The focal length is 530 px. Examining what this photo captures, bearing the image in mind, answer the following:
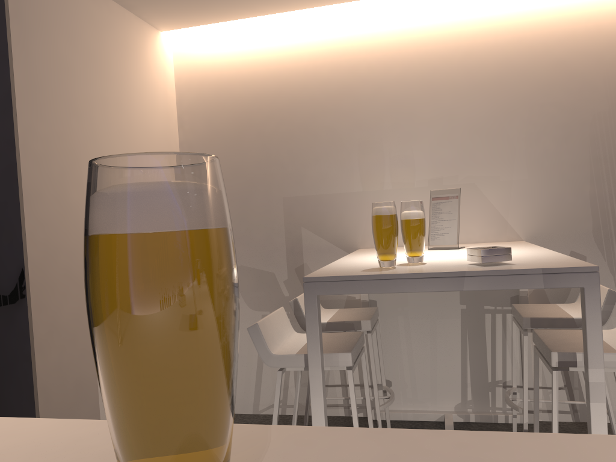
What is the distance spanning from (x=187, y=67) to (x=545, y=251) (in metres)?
2.58

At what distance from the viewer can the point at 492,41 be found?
10.5ft

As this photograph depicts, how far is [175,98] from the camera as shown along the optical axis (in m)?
3.68

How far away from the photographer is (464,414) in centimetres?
327

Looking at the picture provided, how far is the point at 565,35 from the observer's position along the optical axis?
10.2ft

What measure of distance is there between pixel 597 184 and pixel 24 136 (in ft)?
9.87

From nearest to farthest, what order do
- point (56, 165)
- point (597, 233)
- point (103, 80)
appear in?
1. point (56, 165)
2. point (103, 80)
3. point (597, 233)

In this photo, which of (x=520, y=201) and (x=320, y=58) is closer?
(x=520, y=201)

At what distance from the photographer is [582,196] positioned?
3.12 metres

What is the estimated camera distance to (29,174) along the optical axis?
7.57ft

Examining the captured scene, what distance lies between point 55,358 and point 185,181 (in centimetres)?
239

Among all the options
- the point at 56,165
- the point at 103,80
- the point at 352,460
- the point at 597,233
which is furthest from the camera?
the point at 597,233

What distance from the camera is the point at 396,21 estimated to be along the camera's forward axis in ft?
10.9

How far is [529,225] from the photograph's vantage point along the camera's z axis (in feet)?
10.5

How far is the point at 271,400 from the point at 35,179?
2.09 m

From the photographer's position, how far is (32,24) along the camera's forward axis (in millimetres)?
2374

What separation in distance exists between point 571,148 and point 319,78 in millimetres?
1583

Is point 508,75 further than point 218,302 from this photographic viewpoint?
Yes

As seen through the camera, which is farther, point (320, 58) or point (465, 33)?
point (320, 58)

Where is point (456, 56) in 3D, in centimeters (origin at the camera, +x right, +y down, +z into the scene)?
(90, -106, 325)

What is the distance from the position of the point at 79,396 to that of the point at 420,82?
2583 mm

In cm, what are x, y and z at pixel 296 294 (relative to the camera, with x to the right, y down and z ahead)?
(-7, 42, 354)

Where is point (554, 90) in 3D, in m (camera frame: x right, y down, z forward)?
(1.44, -0.82, 3.13)
